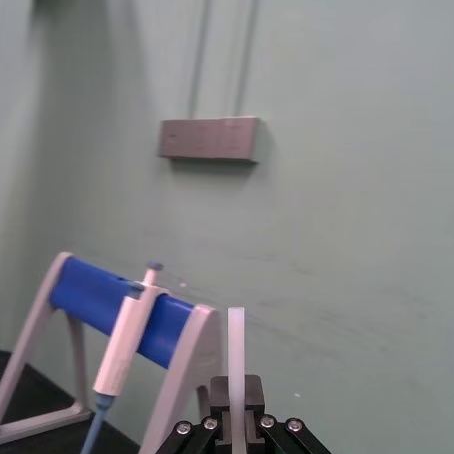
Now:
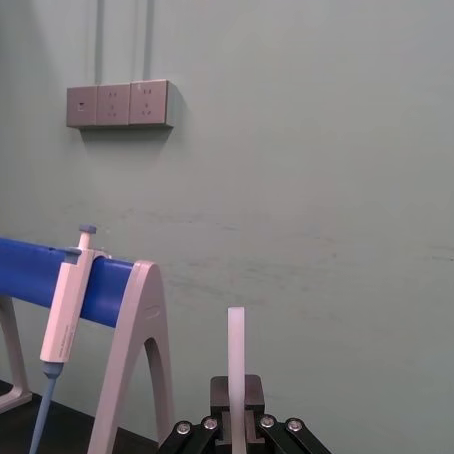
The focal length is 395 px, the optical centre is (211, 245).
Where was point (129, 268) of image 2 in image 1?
[189, 310]
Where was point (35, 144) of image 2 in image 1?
[128, 170]
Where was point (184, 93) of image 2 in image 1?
[272, 130]
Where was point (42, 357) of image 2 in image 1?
[95, 387]
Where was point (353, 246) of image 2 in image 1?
[444, 309]
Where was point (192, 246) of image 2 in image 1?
[264, 285]
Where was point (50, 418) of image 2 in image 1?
[102, 441]
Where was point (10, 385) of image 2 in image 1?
[72, 400]
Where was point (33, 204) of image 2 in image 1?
[120, 226]
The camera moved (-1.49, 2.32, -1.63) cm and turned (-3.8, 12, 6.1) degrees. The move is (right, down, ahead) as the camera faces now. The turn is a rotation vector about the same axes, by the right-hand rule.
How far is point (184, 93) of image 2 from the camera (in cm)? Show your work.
In image 1: (272, 130)
Lens distortion: small
With the camera's turn undone = (272, 130) rotated by (3.8, -12, -6.1) degrees = (175, 100)
Disparity in x = 175 − 184 = -9 px, too small to triangulate
Depth ≈ 80.3 cm
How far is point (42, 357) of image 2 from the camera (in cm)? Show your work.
In image 1: (95, 387)
Lens distortion: small
With the camera's turn undone = (95, 387) rotated by (3.8, -12, -6.1) degrees = (18, 385)
Disparity in y = 385 − 357 = 28 px
Pixels from centre = 385 − 245 = 140 px
Depth = (focal length × move down − pixels from centre × move ahead) ÷ disparity = (395 × 2.32 − 140 × (-1.63)) ÷ 28 = (916.4 − (-228.2)) ÷ 28 = 1144.6 ÷ 28 = 40.9 cm
